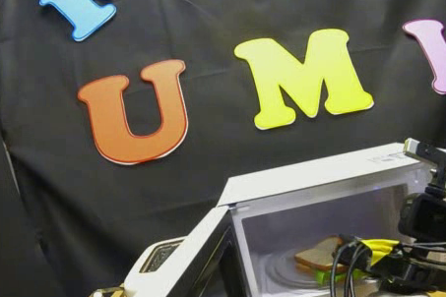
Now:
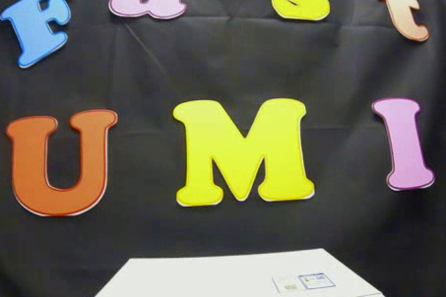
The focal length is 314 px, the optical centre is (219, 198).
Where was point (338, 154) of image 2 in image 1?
[385, 69]
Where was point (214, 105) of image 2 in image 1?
[269, 41]
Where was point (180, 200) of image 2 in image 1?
[258, 124]
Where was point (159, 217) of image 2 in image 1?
[243, 143]
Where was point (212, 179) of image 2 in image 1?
[283, 102]
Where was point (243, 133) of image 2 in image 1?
[300, 60]
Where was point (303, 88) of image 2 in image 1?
[341, 19]
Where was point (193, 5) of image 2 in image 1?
out of view
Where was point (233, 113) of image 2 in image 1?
[287, 46]
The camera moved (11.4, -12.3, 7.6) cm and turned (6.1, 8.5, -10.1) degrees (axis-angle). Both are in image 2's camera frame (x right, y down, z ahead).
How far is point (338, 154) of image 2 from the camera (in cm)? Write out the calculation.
Same point in image 1: (385, 69)
Lens distortion: too large to triangulate
Depth ≈ 83.2 cm
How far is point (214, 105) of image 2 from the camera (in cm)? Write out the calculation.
Same point in image 1: (269, 41)
Lens distortion: too large to triangulate
Depth ≈ 79.0 cm
